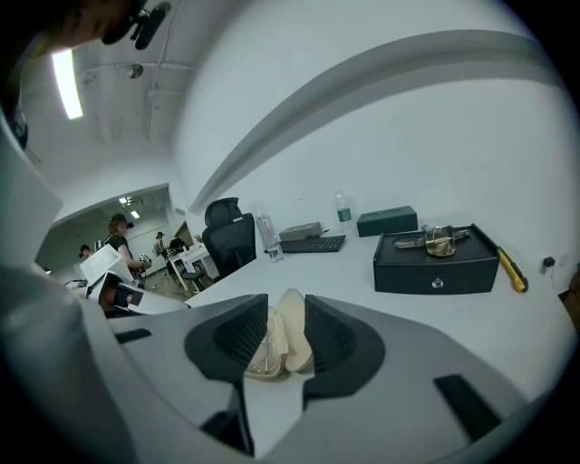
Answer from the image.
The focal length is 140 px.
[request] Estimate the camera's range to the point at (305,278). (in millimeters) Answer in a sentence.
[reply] The point at (305,278) is at a depth of 412 millimeters.
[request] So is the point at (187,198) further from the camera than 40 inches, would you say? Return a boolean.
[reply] True
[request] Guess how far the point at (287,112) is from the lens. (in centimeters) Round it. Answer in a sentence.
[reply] Seen from the camera, the point at (287,112) lies at a depth of 63 centimeters.
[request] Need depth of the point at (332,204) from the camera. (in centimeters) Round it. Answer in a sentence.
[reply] In this image, the depth of the point at (332,204) is roughly 75 centimeters.
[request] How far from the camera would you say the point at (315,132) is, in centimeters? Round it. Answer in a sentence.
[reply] The depth of the point at (315,132) is 65 centimeters.
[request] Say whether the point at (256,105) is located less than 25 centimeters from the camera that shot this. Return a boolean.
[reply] False
